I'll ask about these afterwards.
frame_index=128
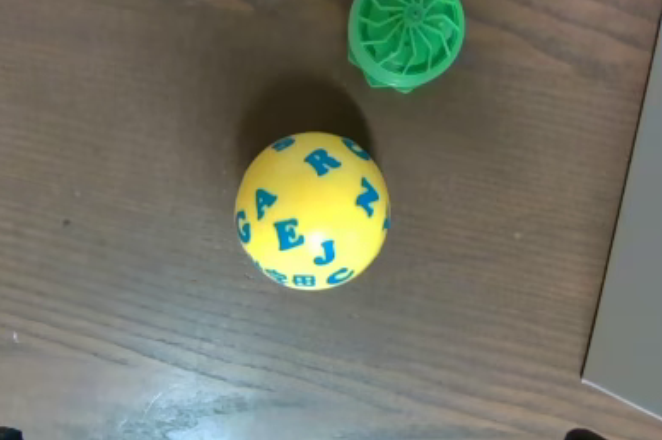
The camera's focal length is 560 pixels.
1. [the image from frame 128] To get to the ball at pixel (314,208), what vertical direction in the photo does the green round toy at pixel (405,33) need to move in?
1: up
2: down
2: down
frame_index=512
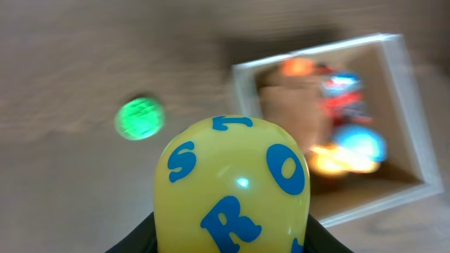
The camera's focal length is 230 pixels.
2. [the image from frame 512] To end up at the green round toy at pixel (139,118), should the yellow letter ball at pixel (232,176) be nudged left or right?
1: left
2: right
1: left
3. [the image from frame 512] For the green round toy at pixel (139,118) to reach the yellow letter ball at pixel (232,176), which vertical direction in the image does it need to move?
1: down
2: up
1: down
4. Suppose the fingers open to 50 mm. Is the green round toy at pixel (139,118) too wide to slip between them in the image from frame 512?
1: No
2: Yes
2: Yes
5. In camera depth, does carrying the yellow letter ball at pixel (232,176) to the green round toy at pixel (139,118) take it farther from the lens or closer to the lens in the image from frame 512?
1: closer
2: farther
2: farther
